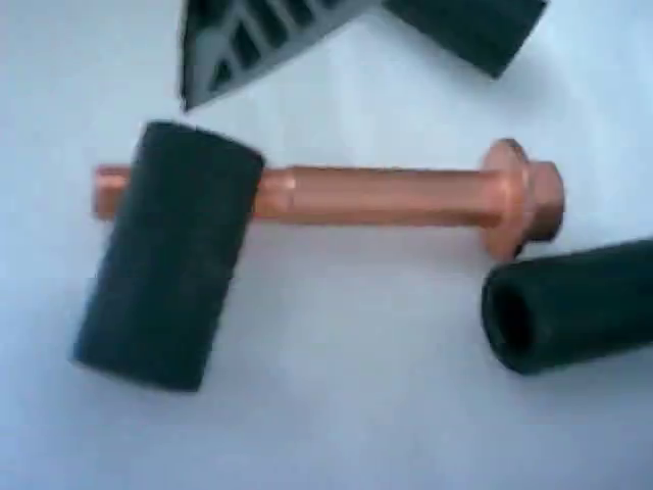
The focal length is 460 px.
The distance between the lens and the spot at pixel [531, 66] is 14.9 cm.
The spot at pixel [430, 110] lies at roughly 15.3 cm from the camera.
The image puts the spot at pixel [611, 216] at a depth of 16.2 cm.
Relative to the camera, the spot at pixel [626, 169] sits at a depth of 15.7 cm.
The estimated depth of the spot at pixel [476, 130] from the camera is 15.4 cm.
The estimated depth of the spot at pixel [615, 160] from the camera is 15.6 cm.
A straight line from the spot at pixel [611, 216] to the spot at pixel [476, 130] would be 5.7 cm long.
